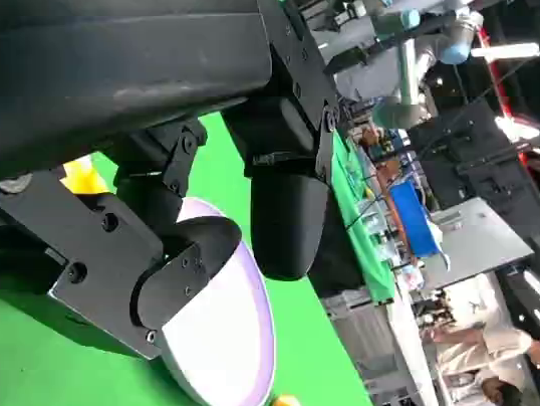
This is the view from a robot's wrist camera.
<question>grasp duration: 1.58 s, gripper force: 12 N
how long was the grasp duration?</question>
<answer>The grasp duration was 1.58 s.</answer>
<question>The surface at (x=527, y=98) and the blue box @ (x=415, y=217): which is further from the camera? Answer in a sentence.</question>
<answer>Comparing the surface at (x=527, y=98) with the blue box @ (x=415, y=217), the object at greater depth is the surface at (x=527, y=98).</answer>
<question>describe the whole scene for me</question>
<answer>Black robot fingers reach over a bright green surface, close to a white round dish with a pale purple rim. Something yellow is partly visible behind the fingers. The background is a cluttered lab or workshop, tilted on its side, with a robot arm, a blue bin and a person in light clothing.</answer>
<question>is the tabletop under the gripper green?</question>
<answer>Yes, the surface under the gripper is bright green.</answer>
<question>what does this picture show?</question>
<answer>A close view of a black robotic gripper over a green work surface with a white, purple-rimmed dish, in a busy workshop.</answer>
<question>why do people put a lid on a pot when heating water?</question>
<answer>A lid traps heat and steam, so the water boils faster.</answer>
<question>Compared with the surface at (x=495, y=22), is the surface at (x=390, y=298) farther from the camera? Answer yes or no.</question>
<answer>no</answer>
